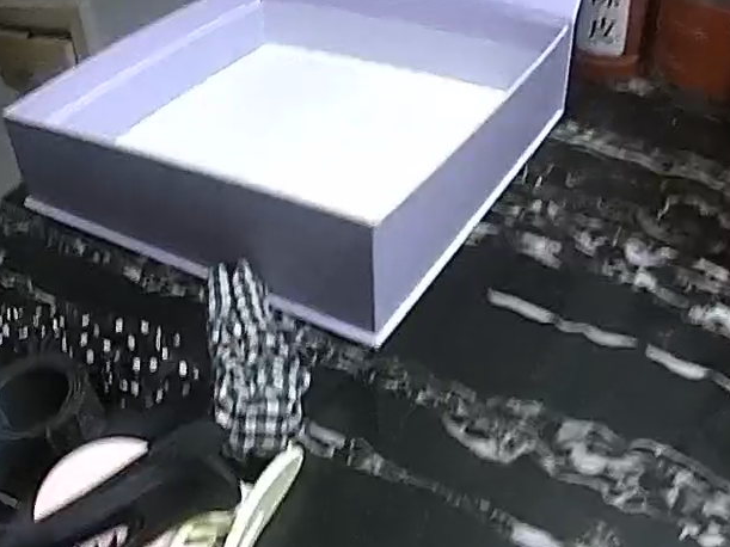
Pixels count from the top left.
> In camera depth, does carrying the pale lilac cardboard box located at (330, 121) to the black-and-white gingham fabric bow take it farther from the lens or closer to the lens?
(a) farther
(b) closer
b
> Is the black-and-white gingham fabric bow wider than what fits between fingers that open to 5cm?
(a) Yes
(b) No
b
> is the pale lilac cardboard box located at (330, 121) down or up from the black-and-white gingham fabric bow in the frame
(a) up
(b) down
a
